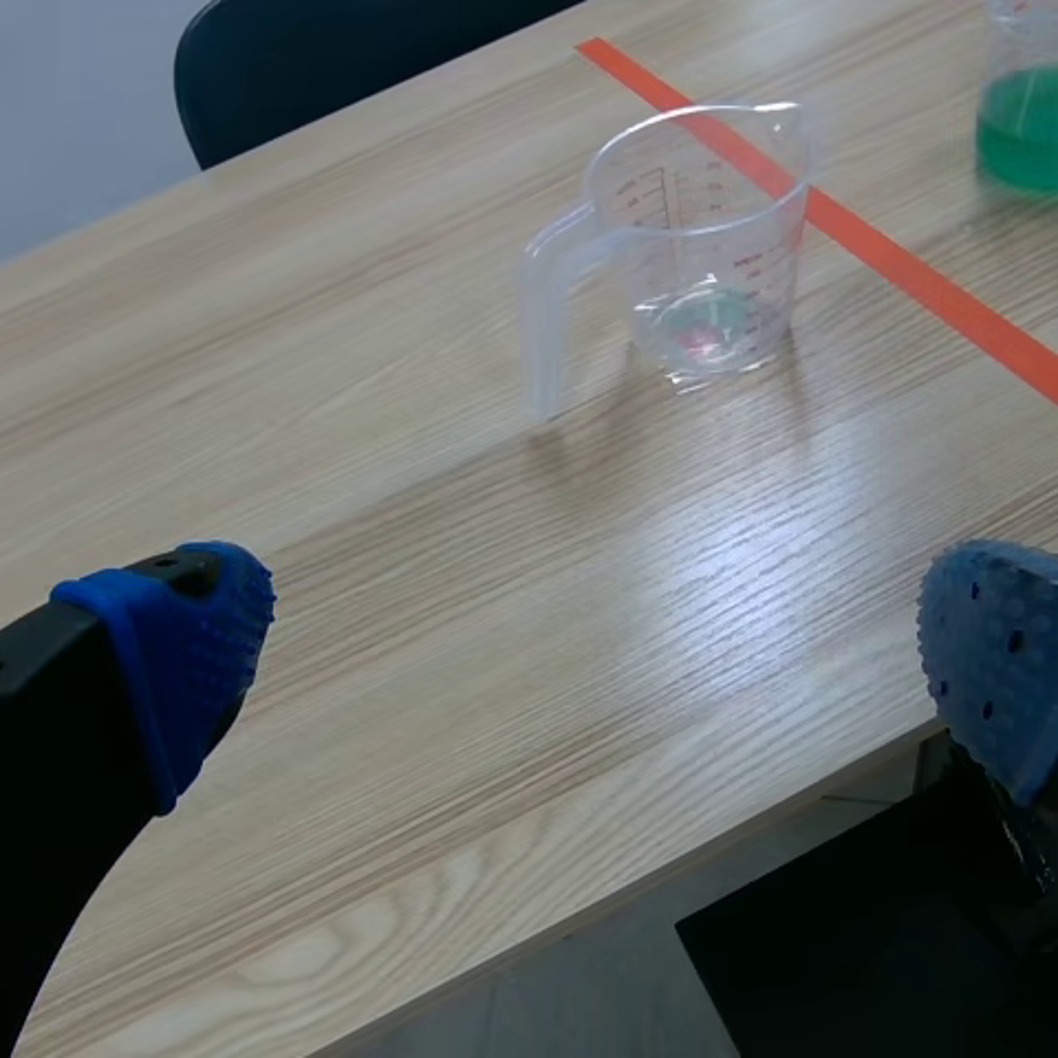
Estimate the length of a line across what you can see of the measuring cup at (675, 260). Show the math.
True size: about 11.0 cm
Edges: (525, 265), (796, 257)
Apparent size = sqrt((796 - 525)^2 + (265 - 257)^2) = 271 px
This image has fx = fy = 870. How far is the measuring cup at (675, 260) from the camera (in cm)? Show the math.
Depth = focal length * true size / apparent size = 870 * 11.0 / 271 = 35.3 cm
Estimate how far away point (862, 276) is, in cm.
40.9
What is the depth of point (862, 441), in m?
0.351
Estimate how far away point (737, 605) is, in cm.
32.0
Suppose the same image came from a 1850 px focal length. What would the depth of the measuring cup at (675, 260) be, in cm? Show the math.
Depth = focal length * true size / apparent size = 1850 * 11.0 / 271 = 75.1 cm
